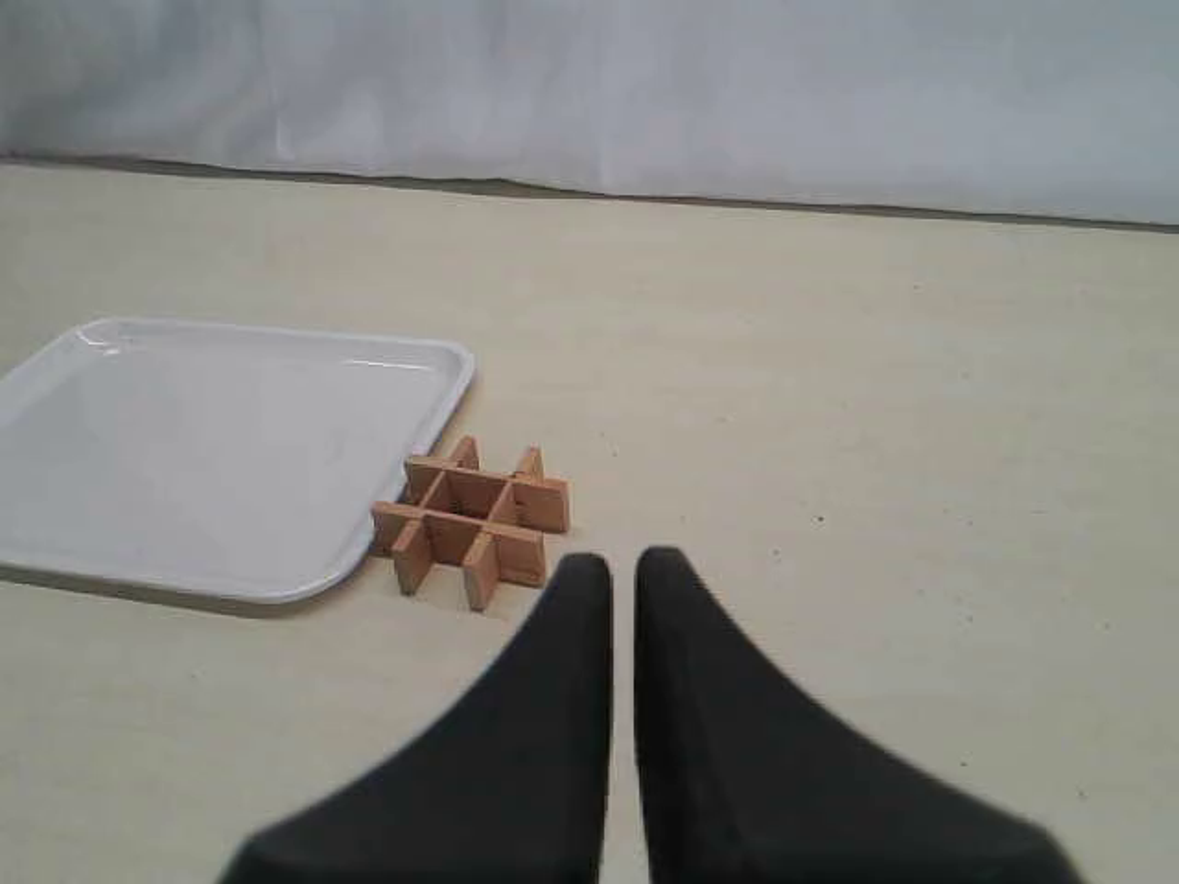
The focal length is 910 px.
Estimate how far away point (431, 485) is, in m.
0.384
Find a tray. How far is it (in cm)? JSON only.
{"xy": [203, 459], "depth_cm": 43.6}
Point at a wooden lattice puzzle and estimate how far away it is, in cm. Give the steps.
Position in the image: (468, 516)
Edge pixels: (373, 507), (542, 535)
Span in pixels = √((542 - 373)² + (535 - 507)²) = 171 px
True span ≈ 7.4 cm
Distance from the camera = focal length × true span / span in pixels = 910 × 7.4 / 171 = 39.4 cm
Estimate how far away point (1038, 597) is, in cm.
34.3
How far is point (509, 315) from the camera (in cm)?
53.2
